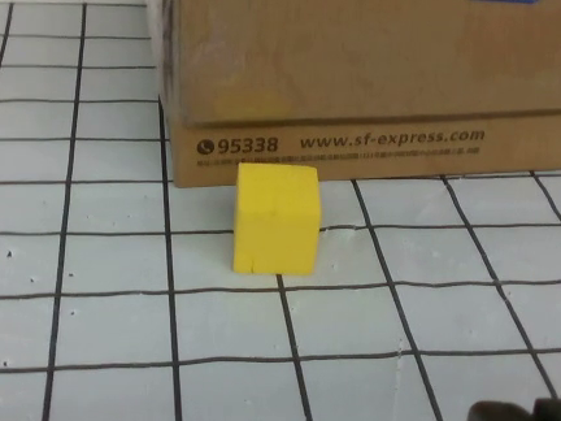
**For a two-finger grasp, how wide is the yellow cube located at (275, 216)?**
4cm

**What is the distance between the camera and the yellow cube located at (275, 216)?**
33cm

